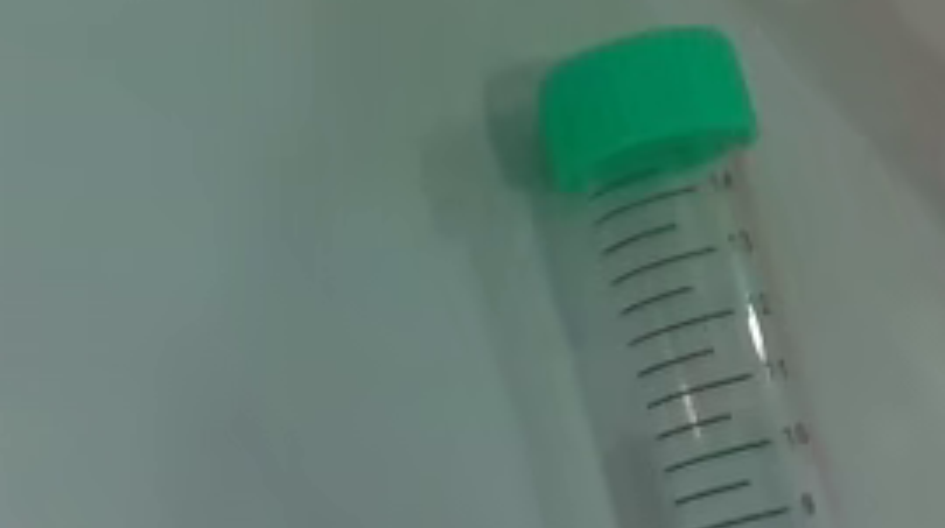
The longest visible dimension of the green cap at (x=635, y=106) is 2.1cm.
